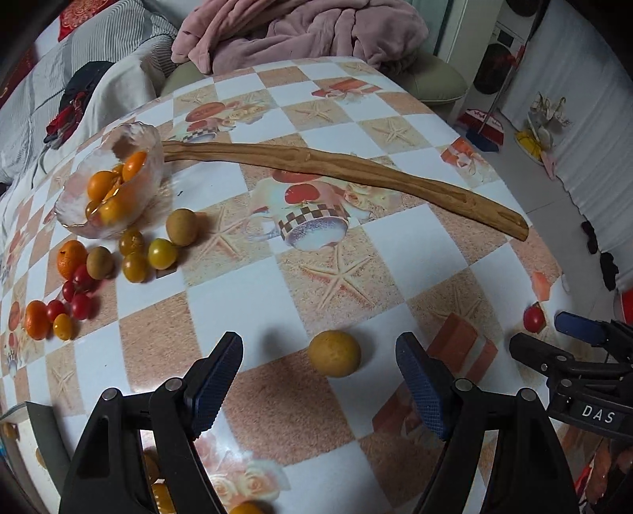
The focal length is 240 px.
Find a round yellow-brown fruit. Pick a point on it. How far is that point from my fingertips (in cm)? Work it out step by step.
Where the fingertips would meet: pixel (318, 333), depth ~ 13.1 cm
Round yellow-brown fruit: pixel (334, 353), depth ~ 11.7 cm
Ahead = object depth - fingertip depth = 11.7 - 13.1 = -1.4 cm
Right of the fingertips ~ 0.8 cm
Down from the fingertips ~ 0.7 cm
Straight-line distance = sqrt(ahead**2 + right**2 + down**2) = sqrt((-1.4)**2 + 0.8**2 + 0.7**2) = 1.8 cm
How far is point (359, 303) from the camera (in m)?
0.15
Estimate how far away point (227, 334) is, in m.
0.11
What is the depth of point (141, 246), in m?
0.15
